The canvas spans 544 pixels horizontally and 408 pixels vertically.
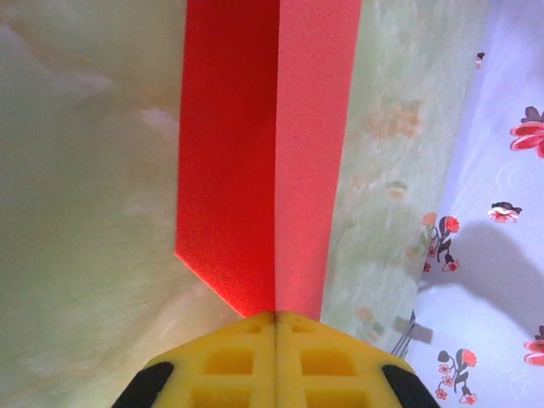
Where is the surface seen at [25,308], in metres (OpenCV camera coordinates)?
(-0.049, 0.021, 0.066)

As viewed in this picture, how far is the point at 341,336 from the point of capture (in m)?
0.075

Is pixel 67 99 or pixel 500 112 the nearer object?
pixel 67 99

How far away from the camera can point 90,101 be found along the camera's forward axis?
6.7cm

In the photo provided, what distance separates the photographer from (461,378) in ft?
2.017

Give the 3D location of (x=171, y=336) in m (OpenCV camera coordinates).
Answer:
(-0.031, 0.041, 0.102)

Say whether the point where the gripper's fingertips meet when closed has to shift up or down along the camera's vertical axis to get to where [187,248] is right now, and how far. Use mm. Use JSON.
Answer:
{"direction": "up", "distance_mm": 17}

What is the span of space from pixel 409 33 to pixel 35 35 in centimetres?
23.1

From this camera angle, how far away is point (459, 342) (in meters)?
0.614

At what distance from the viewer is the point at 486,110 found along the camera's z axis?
1.870 ft

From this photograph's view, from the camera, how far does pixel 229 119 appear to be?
0.083 m

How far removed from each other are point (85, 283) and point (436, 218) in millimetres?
589

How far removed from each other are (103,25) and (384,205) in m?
0.245

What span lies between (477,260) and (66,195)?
26.41 inches

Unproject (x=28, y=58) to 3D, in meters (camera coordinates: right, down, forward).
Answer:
(-0.042, -0.025, 0.057)

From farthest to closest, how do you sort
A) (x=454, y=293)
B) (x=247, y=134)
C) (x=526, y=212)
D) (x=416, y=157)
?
(x=454, y=293) > (x=526, y=212) > (x=416, y=157) > (x=247, y=134)

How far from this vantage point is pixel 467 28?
1.317 ft

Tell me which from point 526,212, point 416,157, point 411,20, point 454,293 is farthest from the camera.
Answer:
point 454,293

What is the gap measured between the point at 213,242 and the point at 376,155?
0.167 meters

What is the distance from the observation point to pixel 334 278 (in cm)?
21.2

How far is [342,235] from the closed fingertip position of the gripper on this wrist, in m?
0.118

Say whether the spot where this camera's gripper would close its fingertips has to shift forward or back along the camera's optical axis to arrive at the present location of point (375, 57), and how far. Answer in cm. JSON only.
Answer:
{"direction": "forward", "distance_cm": 8.9}

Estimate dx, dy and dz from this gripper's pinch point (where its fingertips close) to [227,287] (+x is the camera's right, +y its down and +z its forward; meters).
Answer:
(-0.014, -0.006, 0.001)

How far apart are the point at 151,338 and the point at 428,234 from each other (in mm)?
525

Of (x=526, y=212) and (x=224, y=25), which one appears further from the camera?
(x=526, y=212)

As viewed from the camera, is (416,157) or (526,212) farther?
(526,212)

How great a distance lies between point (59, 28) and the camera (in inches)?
2.37
